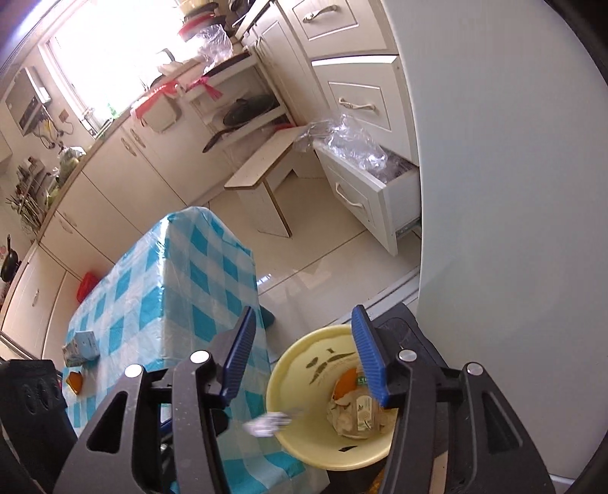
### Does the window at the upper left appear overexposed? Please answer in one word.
Yes

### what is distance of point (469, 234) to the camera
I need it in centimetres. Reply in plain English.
Its depth is about 15.8 cm.

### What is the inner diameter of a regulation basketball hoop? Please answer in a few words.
18 inches (about 46 cm).

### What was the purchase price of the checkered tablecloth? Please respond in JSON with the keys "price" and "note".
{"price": null, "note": "The purchase price cannot be determined from the photo."}

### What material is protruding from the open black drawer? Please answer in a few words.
The open drawer is white; clear plastic protrudes.

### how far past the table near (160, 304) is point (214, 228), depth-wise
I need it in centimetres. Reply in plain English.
Just about 31.8 cm.

